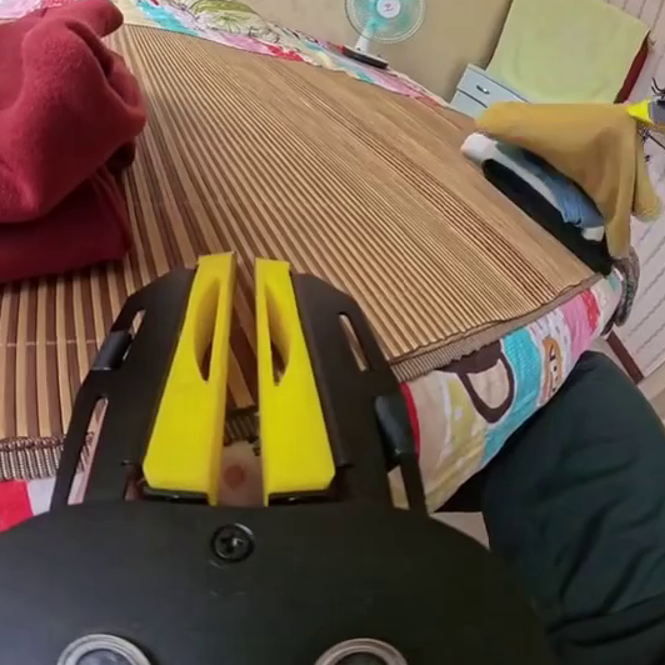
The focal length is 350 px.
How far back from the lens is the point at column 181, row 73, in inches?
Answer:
17.5 inches
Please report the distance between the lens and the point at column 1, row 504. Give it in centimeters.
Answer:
8.8 centimeters
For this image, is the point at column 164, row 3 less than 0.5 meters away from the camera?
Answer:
no
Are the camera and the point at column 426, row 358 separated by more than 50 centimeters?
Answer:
no
